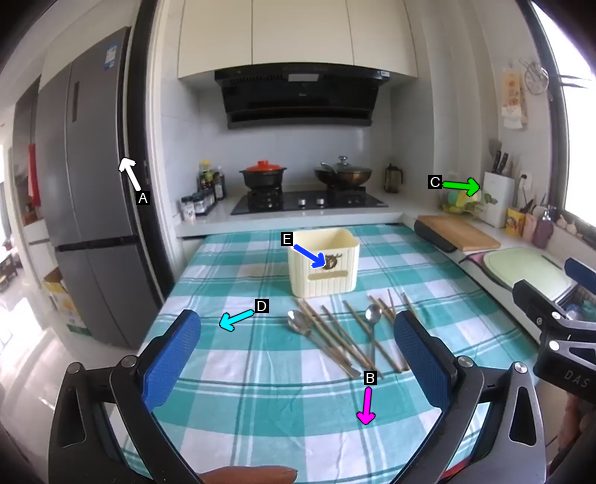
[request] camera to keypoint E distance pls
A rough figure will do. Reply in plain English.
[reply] The distance between the lens and keypoint E is 51 cm.
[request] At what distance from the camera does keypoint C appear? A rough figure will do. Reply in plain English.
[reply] The depth of keypoint C is 83 cm.
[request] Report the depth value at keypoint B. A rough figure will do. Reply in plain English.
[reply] From the lens, keypoint B is about 25 cm away.
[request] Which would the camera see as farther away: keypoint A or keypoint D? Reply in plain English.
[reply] From the camera's viewpoint, the farther of keypoint A and keypoint D is keypoint A.
